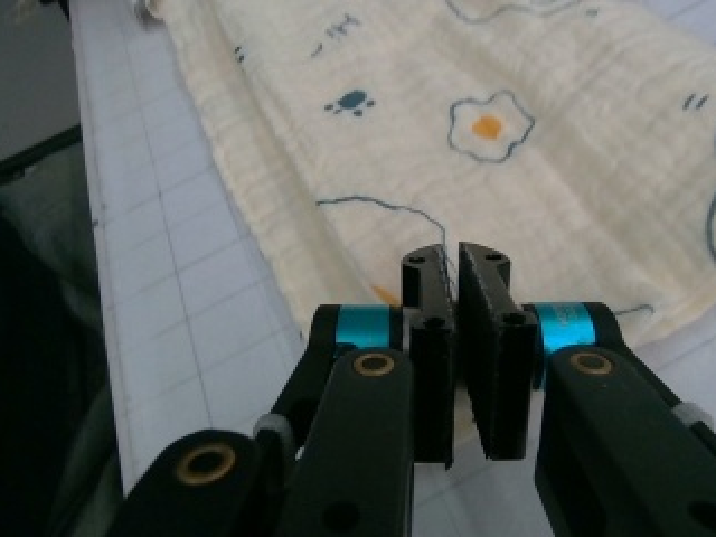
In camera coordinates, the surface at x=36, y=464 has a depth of 22.9 centimetres.
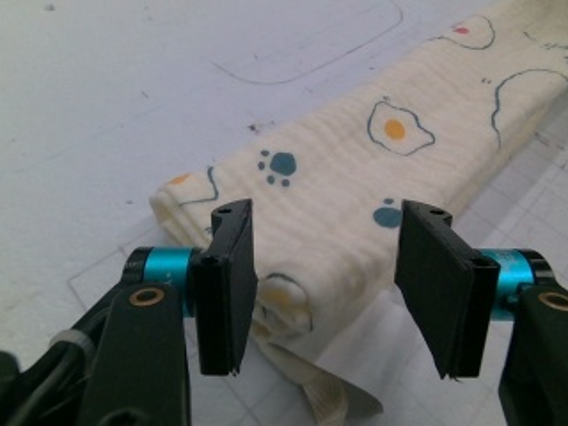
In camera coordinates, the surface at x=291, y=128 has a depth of 15.2 centimetres.
